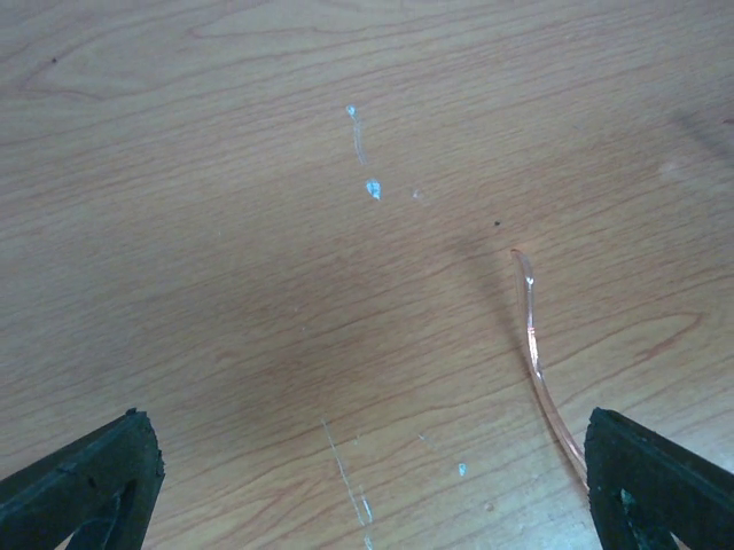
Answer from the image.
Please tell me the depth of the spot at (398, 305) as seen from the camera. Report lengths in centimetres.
16.7 cm, roughly.
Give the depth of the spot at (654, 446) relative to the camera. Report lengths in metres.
0.072 m, roughly.
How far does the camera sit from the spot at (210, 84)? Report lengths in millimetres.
I'd say 181 mm.
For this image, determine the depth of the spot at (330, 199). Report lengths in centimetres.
That's 17.4 cm.
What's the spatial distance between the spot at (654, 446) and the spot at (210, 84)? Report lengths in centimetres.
I'd say 18.7 cm.
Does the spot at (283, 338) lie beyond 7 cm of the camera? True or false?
true
